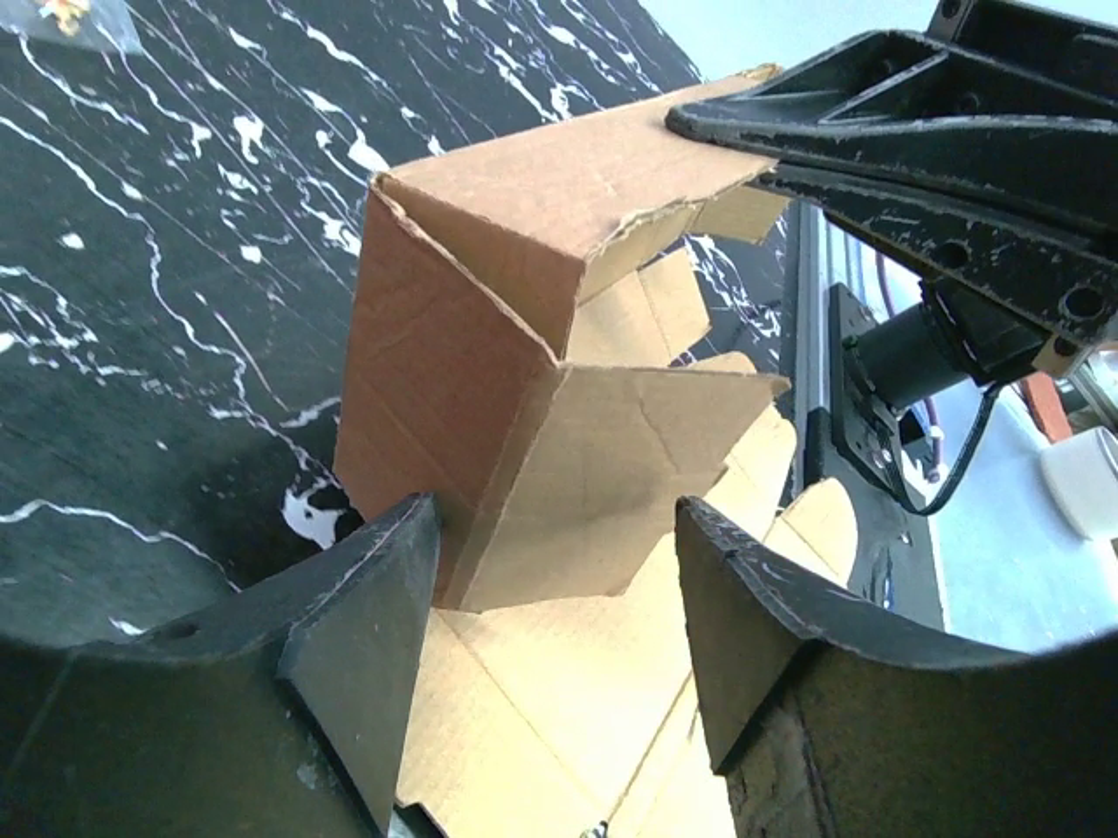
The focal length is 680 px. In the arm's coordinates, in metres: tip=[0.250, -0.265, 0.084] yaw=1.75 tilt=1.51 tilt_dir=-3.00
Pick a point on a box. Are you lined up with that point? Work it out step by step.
Box: at (514, 391)
Spot straight below the gripper: (552, 513)
Gap right in the image ≈ -0.028 m
Gap up in the image ≈ 0.004 m
Image right, in the arm's axes = (cos(yaw), sin(yaw)) = (cos(1.75), sin(1.75)) = (-0.178, 0.984)
Image up, in the arm's axes = (-sin(yaw), cos(yaw)) = (-0.984, -0.178)
Move = gap right × image right + gap up × image up = -0.028 × (-0.178, 0.984) + 0.004 × (-0.984, -0.178) = (0.001, -0.028) m
Goal = tip + move = (0.250, -0.265) + (0.001, -0.028) = (0.251, -0.293) m
Length of the move = √(0.001² + (-0.028)²) = 0.028 m
Lined up (within 0.02 m)? 0.028 ≥ 0.02, so no
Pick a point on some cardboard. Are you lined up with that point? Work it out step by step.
Cardboard: at (556, 725)
Spot straight below the gripper: (552, 513)
Gap right in the image ≈ 0.054 m
Gap up in the image ≈ -0.024 m
Image right, in the arm's axes = (cos(yaw), sin(yaw)) = (cos(1.75), sin(1.75)) = (-0.178, 0.984)
Image up, in the arm's axes = (-sin(yaw), cos(yaw)) = (-0.984, -0.178)
Move = gap right × image right + gap up × image up = 0.054 × (-0.178, 0.984) + (-0.024) × (-0.984, -0.178) = (0.014, 0.057) m
Goal = tip + move = (0.250, -0.265) + (0.014, 0.057) = (0.264, -0.208) m
Length of the move = √(0.014² + 0.057²) = 0.059 m
Lined up (within 0.02 m)? 0.059 ≥ 0.02, so no
